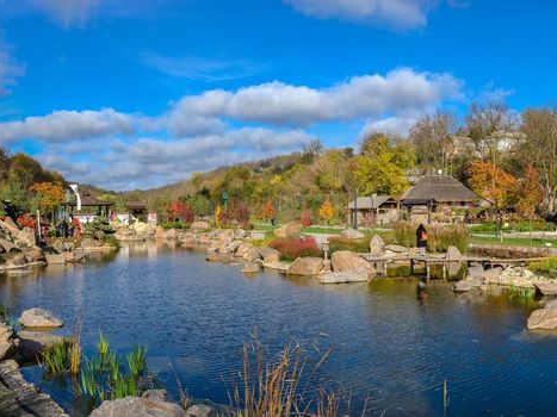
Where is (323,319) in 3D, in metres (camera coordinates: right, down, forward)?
(1.26, 3.06, 17.24)

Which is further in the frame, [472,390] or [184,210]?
[184,210]

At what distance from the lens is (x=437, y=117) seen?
66.8 metres

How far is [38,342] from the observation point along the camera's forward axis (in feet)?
44.4

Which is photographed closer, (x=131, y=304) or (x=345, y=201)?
(x=131, y=304)

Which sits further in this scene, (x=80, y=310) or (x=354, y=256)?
(x=354, y=256)

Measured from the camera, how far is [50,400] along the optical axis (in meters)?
9.35

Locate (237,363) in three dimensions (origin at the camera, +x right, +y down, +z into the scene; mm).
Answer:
(-810, 3196, 13073)

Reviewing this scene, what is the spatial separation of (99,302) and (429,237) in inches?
655

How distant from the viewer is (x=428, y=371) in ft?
39.9

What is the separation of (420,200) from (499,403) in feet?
127

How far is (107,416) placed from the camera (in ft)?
23.1

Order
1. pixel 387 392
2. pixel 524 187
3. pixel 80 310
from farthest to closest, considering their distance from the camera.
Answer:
pixel 524 187 > pixel 80 310 > pixel 387 392

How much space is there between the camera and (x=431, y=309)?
1857 cm

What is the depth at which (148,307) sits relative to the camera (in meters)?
19.8

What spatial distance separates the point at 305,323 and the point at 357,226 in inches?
1122

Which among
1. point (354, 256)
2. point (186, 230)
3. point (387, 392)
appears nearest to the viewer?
point (387, 392)

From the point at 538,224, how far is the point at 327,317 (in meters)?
29.1

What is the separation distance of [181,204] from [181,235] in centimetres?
1341

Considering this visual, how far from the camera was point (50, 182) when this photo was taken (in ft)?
247

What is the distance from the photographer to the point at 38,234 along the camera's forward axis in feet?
128

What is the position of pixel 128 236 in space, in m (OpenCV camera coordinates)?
(-12.35, 2.33, 53.89)

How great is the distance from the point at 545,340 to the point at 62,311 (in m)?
13.5
